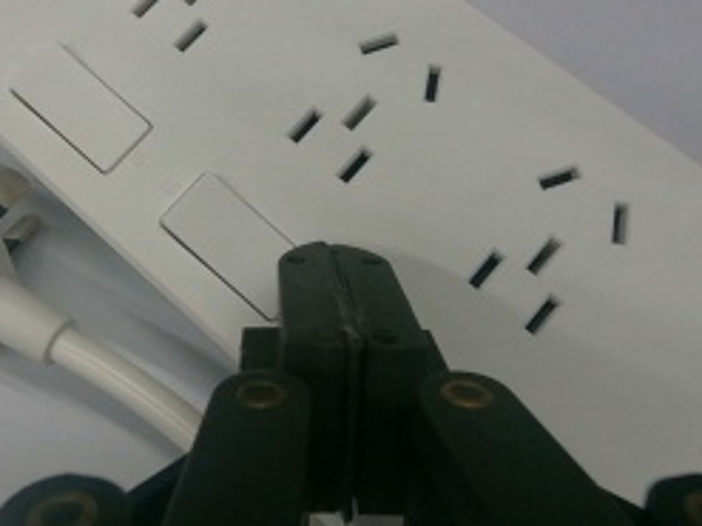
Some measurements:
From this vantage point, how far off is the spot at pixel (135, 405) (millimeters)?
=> 111 mm
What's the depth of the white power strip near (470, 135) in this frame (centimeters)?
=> 12.3 cm
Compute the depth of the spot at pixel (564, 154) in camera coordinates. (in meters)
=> 0.123 m
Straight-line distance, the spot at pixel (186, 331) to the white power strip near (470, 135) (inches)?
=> 2.9 in
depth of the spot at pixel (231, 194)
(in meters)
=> 0.117 m
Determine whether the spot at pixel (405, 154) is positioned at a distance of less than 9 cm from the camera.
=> no
